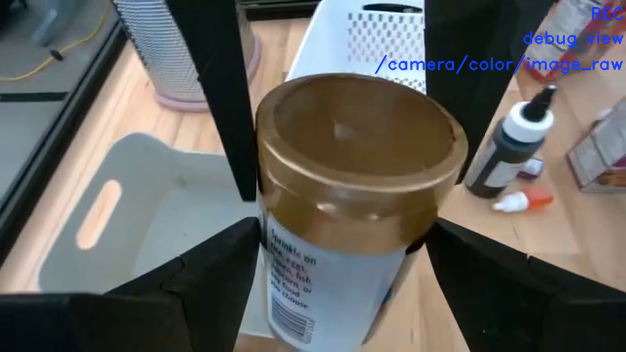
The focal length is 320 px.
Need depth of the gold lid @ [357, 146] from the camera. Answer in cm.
9.5cm

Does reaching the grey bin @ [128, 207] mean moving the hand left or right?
left

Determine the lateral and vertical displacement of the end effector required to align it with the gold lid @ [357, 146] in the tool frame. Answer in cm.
0.2cm to the right, 3.2cm up

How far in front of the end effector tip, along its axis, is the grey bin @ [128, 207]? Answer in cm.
15.3cm

